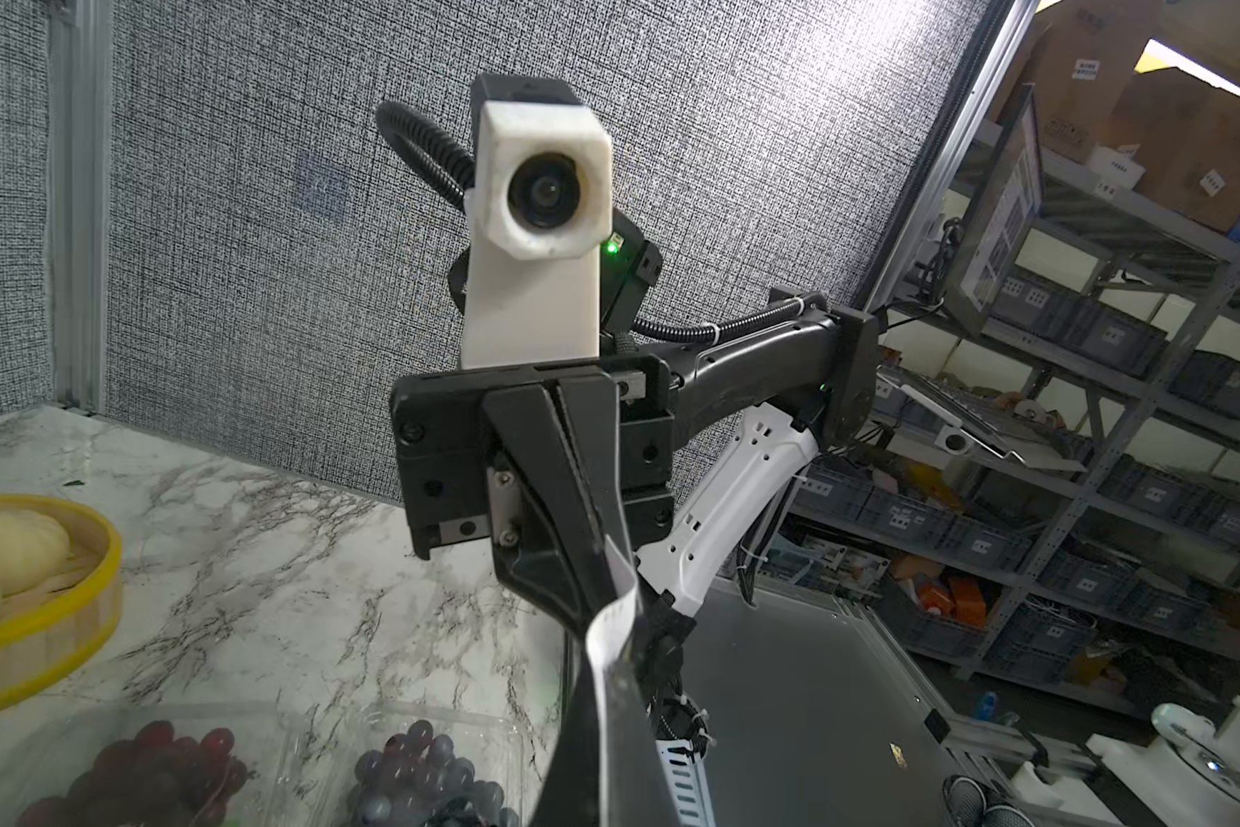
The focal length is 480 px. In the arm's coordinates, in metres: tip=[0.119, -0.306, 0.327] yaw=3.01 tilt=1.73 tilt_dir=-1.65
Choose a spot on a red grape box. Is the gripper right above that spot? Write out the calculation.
Red grape box: pixel (138, 764)
Where the gripper would land: below the picture
Gap right in the picture ≈ -0.188 m
Gap up in the picture ≈ 0.124 m
Picture right, in the arm's axes = (cos(yaw), sin(yaw)) = (cos(3.01), sin(3.01)) = (-0.991, 0.131)
Picture up, in the arm's axes = (-sin(yaw), cos(yaw)) = (-0.131, -0.991)
Move = gap right * picture right + gap up * picture up = -0.188 * (-0.991, 0.131) + 0.124 * (-0.131, -0.991) = (0.170, -0.148) m
New position = tip + move = (0.119, -0.306) + (0.170, -0.148) = (0.289, -0.454) m
Length of the move = sqrt(0.170^2 + (-0.148)^2) = 0.225 m
Lined up (within 0.02 m)? 0.225 >= 0.02, so no
